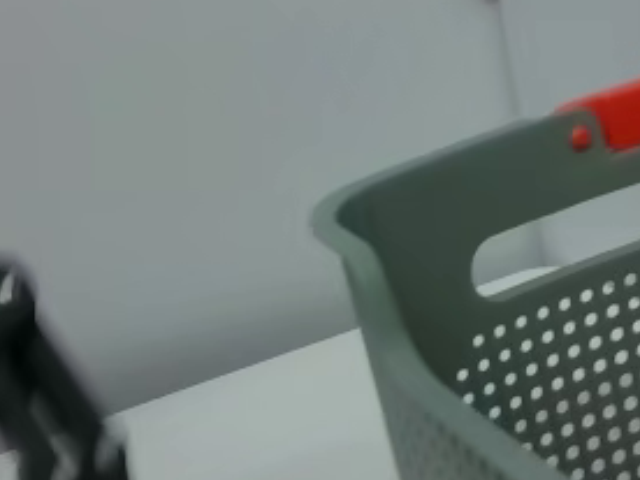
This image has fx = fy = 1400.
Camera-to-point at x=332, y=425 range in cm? ~73.7 centimeters
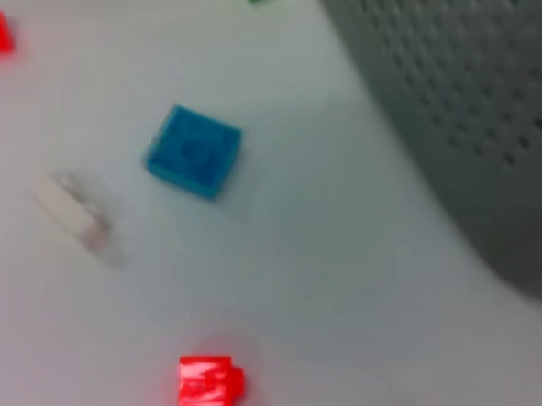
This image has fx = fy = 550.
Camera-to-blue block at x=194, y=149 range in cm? ~22.8 centimeters
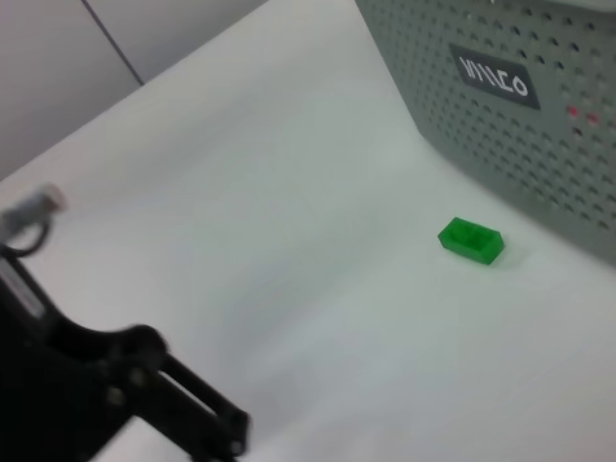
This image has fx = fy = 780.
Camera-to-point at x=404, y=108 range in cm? ~52.5 centimeters
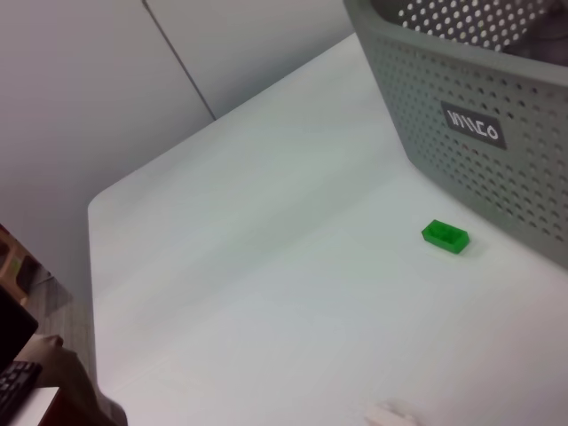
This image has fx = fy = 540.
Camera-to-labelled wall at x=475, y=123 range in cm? ~31.9 centimeters
